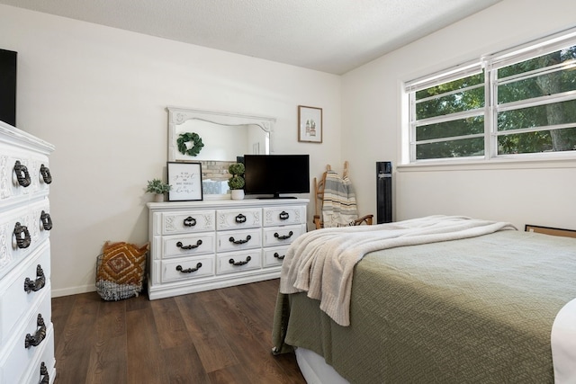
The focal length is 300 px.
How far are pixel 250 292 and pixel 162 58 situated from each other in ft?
8.17

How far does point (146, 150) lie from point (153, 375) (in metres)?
2.12

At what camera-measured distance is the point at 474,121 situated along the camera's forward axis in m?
2.79

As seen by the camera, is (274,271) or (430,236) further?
(274,271)

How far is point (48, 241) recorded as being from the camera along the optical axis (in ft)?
4.73

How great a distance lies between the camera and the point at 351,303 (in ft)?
3.92

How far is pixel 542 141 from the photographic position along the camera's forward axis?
2369 mm

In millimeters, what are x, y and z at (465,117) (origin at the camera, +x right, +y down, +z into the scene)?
(1663, -699, 2854)

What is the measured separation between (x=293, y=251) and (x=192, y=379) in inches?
32.8

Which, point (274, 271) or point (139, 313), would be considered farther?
point (274, 271)

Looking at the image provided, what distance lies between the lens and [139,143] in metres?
3.02

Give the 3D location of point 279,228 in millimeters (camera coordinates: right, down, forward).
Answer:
(-91, 395, 3264)

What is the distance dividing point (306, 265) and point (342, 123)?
310 centimetres

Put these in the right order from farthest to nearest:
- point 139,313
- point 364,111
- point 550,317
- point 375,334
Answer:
point 364,111 > point 139,313 > point 375,334 > point 550,317

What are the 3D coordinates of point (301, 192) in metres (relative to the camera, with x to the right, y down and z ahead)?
(0.16, 0.00, 3.54)

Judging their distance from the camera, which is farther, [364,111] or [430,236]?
[364,111]

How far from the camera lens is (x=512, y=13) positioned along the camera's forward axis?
7.88 feet

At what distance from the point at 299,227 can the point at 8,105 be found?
9.06ft

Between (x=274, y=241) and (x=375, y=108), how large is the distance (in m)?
1.98

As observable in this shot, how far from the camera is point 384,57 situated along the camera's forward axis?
3.52m

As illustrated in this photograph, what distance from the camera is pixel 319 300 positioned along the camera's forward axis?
55.0 inches

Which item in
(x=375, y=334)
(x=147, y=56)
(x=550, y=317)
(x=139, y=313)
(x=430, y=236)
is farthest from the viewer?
(x=147, y=56)

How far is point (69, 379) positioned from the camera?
1555 mm
